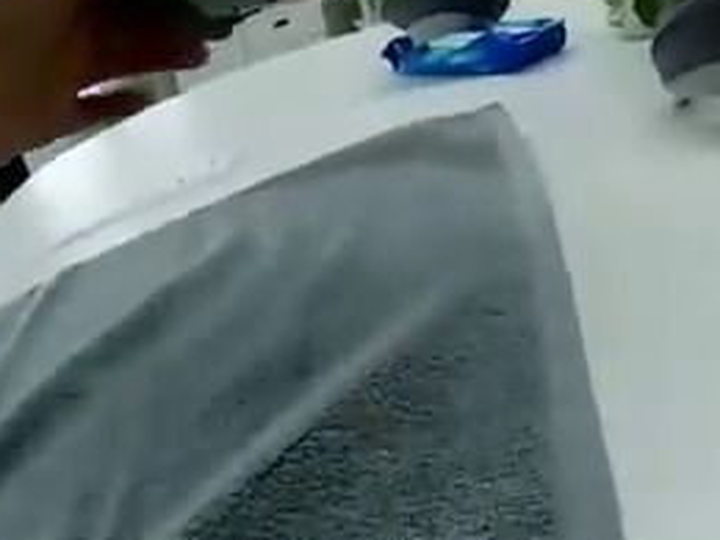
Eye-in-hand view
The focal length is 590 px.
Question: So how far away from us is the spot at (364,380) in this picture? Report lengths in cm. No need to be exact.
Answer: 20 cm.

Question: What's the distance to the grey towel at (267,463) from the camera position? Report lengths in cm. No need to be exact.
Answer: 18 cm.

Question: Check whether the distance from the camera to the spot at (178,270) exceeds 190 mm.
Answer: Yes.

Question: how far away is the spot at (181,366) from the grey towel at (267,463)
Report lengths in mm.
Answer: 85 mm.

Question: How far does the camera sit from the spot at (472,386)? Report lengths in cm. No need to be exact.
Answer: 18 cm.

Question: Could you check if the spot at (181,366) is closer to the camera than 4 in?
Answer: No.

